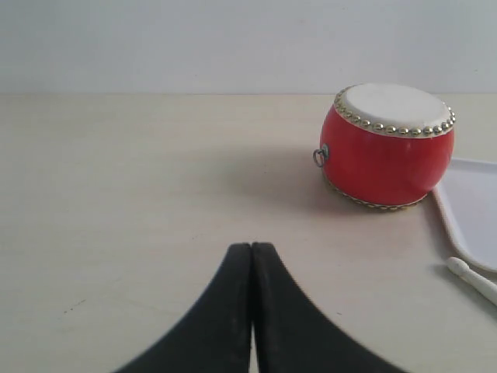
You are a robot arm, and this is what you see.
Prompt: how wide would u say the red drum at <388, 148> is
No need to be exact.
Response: 13cm

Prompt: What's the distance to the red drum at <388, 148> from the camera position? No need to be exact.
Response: 37cm

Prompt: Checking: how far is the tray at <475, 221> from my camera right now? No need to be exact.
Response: 41cm

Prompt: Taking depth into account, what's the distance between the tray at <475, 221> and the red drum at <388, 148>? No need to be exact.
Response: 13cm

